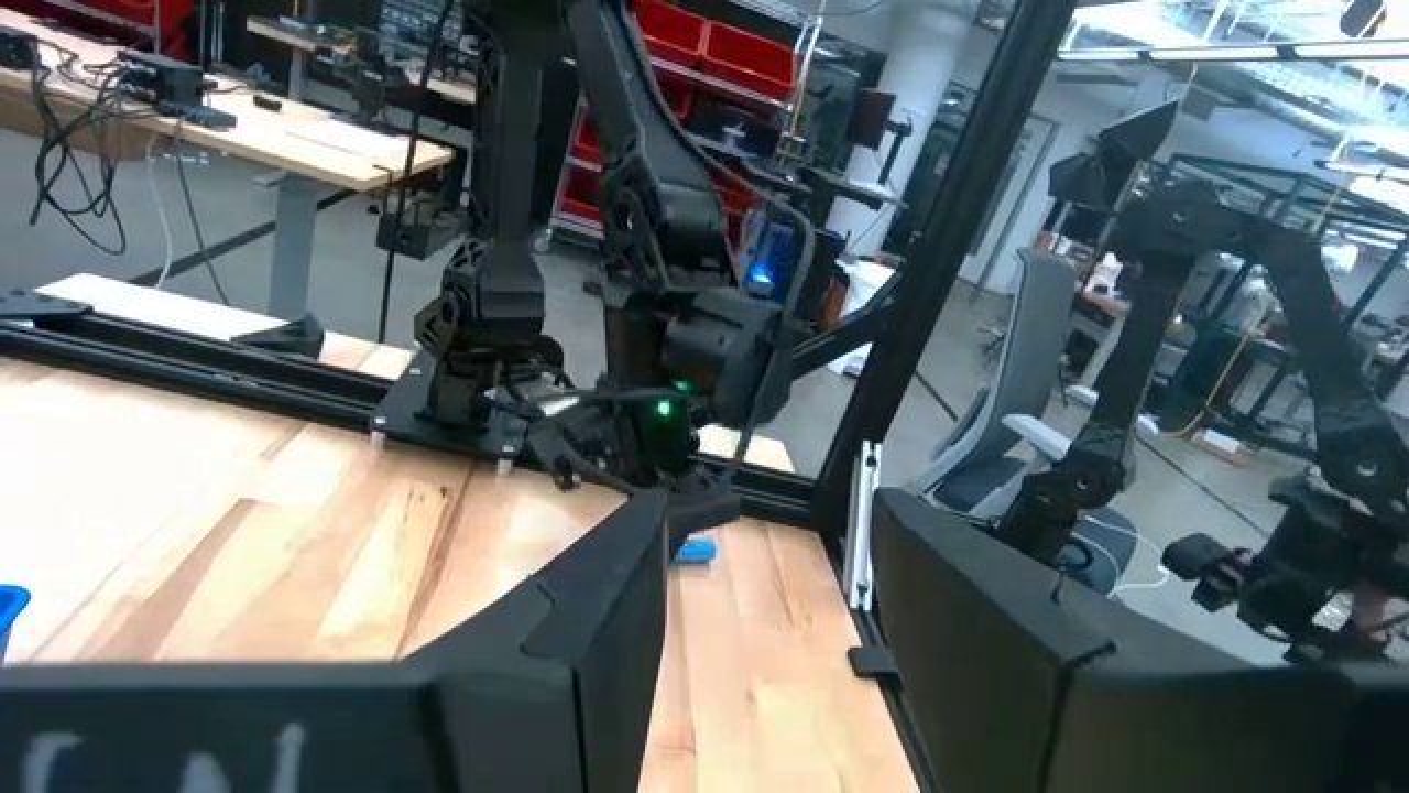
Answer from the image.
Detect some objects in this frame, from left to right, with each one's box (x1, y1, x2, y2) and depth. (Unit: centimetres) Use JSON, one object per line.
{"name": "wooden desk", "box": [0, 275, 916, 793], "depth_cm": 44.8}
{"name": "blue plastic object", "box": [0, 586, 31, 661], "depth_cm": 31.6}
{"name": "wooden desk", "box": [0, 9, 454, 319], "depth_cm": 176.5}
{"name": "red storage bin", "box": [702, 24, 795, 99], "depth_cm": 451.8}
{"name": "gray office chair", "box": [907, 249, 1136, 593], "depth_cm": 181.9}

